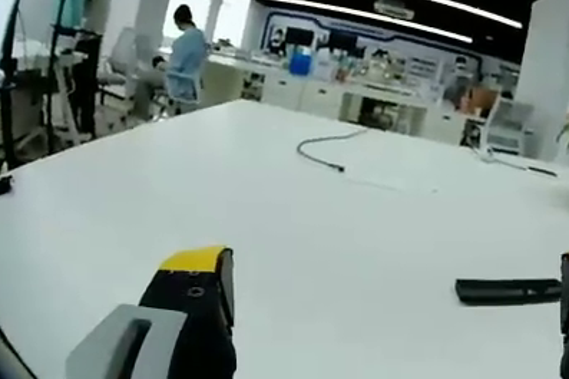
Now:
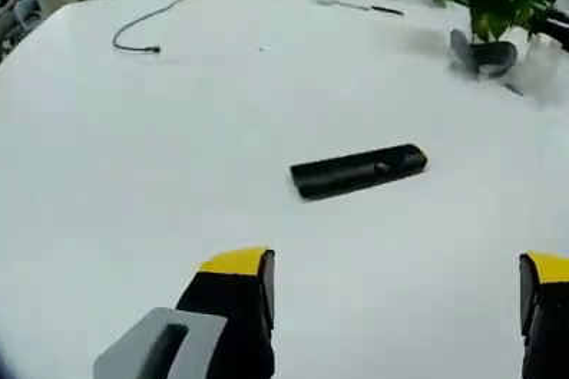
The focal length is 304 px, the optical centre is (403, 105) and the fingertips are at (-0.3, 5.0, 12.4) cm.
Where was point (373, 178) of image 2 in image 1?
[522, 299]
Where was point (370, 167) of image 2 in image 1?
[521, 290]
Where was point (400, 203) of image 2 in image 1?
[544, 321]
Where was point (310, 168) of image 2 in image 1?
[472, 283]
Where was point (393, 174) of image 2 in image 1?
[539, 298]
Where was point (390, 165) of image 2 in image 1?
[537, 292]
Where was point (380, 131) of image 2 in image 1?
[531, 264]
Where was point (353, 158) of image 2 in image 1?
[508, 282]
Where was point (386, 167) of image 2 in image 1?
[534, 292]
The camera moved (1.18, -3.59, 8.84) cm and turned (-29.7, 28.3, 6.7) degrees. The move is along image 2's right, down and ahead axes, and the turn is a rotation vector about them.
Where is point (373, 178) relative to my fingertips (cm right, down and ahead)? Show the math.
In image 1: (522, 299)
Lens distortion: too large to triangulate
Estimated depth ≈ 29.8 cm
Right of the camera ≈ -3.0 cm
Down from the camera ≈ 7.4 cm
From the fingertips = (right, down, depth) - fingertips = (-3.0, 7.4, 29.8) - (-0.3, 5.0, 12.4) = (-2.7, 2.4, 17.4) cm
Would the fingertips close on that exact spot? no
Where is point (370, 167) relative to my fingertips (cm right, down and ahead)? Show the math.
In image 1: (521, 290)
Lens distortion: too large to triangulate
Estimated depth ≈ 30.5 cm
Right of the camera = (x - centre x) · depth / focal length = (370 - 403) · 30.5 / 304 = -3.3 cm
Down from the camera = (y - centre y) · depth / focal length = (167 - 105) · 30.5 / 304 = 6.2 cm
From the fingertips = (right, down, depth) - fingertips = (-3.3, 6.2, 30.5) - (-0.3, 5.0, 12.4) = (-3.0, 1.2, 18.1) cm
Would the fingertips close on that exact spot? no
